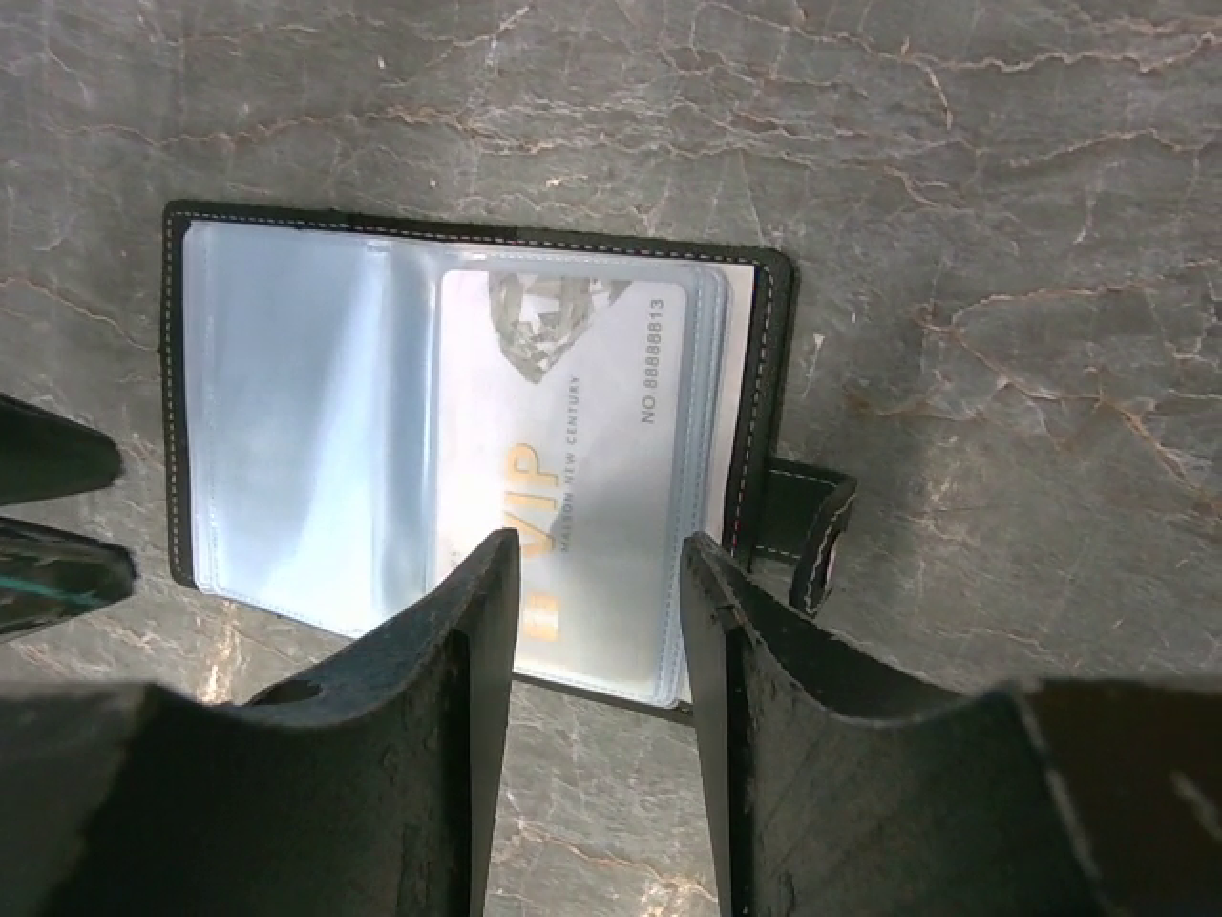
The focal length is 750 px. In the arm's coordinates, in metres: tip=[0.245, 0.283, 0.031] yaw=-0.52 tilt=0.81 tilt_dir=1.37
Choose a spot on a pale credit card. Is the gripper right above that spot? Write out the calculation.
Pale credit card: pixel (562, 411)
Spot straight below the gripper: (615, 536)
Error right in the image ~ -0.010 m
Error up in the image ~ 0.026 m
Image right, in the arm's axes = (cos(yaw), sin(yaw)) = (cos(-0.52), sin(-0.52)) = (0.868, -0.497)
Image up, in the arm's axes = (-sin(yaw), cos(yaw)) = (0.497, 0.868)
Move = error right * image right + error up * image up = -0.010 * (0.868, -0.497) + 0.026 * (0.497, 0.868) = (0.004, 0.028) m
New position = tip + move = (0.245, 0.283) + (0.004, 0.028) = (0.249, 0.311) m
Length of the move = sqrt(0.004**2 + 0.028**2) = 0.028 m
Lined up (within 0.02 m)? 0.028 >= 0.02, so no
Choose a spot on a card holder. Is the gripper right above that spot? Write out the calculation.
Card holder: pixel (392, 390)
Spot straight below the gripper: (615, 536)
Error right in the image ~ -0.052 m
Error up in the image ~ 0.031 m
Image right, in the arm's axes = (cos(yaw), sin(yaw)) = (cos(-0.52), sin(-0.52)) = (0.868, -0.497)
Image up, in the arm's axes = (-sin(yaw), cos(yaw)) = (0.497, 0.868)
Move = error right * image right + error up * image up = -0.052 * (0.868, -0.497) + 0.031 * (0.497, 0.868) = (-0.030, 0.053) m
New position = tip + move = (0.245, 0.283) + (-0.030, 0.053) = (0.215, 0.336) m
Length of the move = sqrt((-0.030)**2 + 0.053**2) = 0.061 m
Lined up (within 0.02 m)? 0.061 >= 0.02, so no
